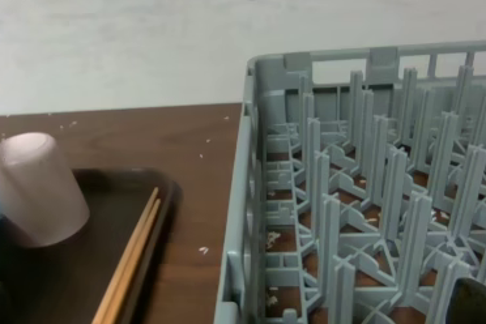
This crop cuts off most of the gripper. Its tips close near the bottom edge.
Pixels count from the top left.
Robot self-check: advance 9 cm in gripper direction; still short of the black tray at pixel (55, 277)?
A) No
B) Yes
B)
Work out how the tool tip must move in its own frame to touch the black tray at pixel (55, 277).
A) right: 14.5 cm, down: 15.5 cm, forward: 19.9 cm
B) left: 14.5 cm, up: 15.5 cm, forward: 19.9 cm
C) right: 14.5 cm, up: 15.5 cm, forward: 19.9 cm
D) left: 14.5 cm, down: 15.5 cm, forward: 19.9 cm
D)
